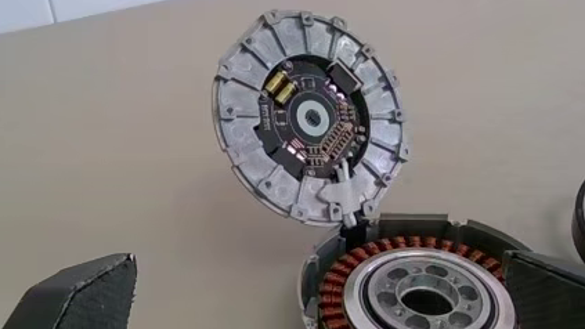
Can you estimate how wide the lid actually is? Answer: around 8.6cm
